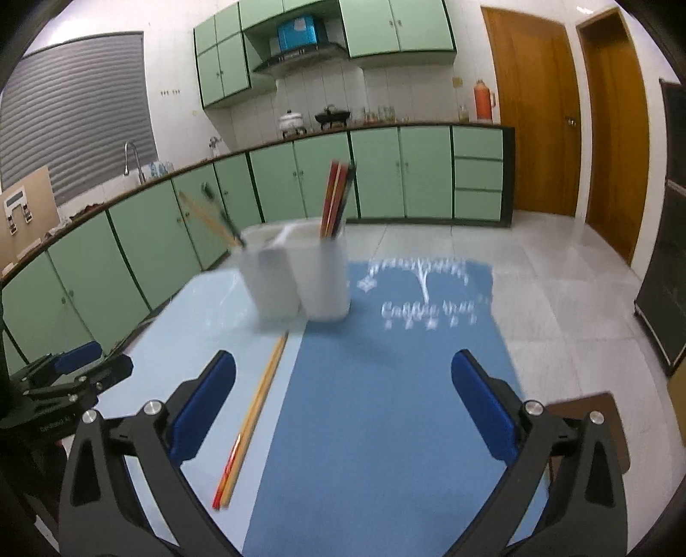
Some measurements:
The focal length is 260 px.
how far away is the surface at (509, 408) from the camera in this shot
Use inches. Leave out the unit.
2.5

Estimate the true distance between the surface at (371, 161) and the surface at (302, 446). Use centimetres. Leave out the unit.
188.2

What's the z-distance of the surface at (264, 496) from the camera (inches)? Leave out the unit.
6.4

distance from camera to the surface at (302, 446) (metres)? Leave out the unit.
0.208

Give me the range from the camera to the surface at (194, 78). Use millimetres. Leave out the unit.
1716

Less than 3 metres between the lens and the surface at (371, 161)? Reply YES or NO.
YES.

